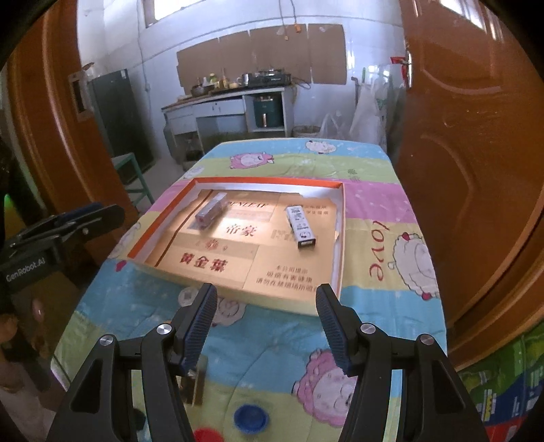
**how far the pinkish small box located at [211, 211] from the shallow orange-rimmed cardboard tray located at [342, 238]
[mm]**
211 mm

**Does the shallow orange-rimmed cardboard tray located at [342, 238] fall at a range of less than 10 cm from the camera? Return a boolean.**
false

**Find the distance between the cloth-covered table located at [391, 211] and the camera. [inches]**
12.7 in

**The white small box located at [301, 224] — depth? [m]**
0.298 m

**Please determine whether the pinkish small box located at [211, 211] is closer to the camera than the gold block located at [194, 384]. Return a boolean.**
false

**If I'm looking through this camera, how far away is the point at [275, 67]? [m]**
1.579 m

